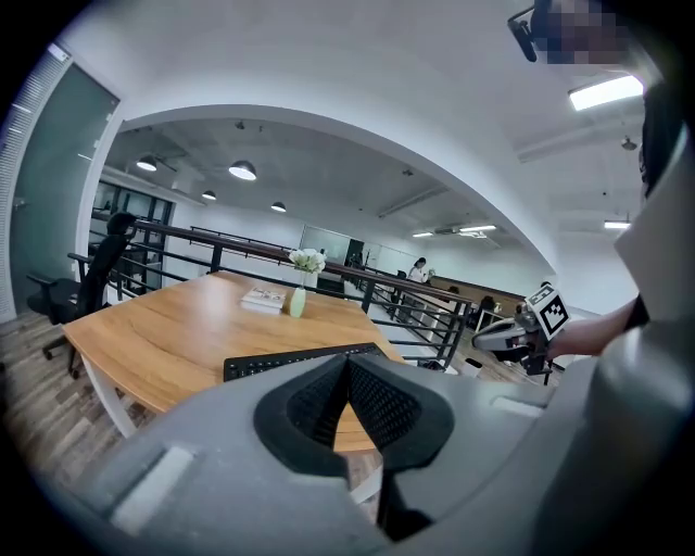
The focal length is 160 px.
the surface at (375, 176) z-depth - 389 cm
the surface at (442, 148) depth value - 132 cm
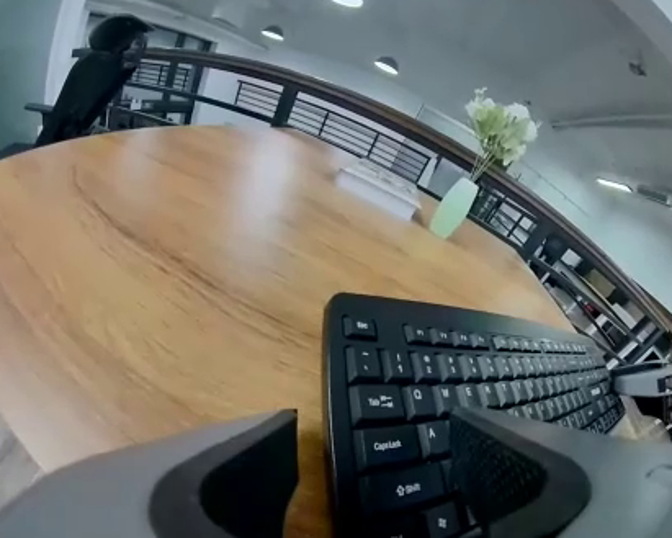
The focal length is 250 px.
the surface at (334, 422) z-depth - 10 cm
the surface at (273, 486) depth value - 7 cm
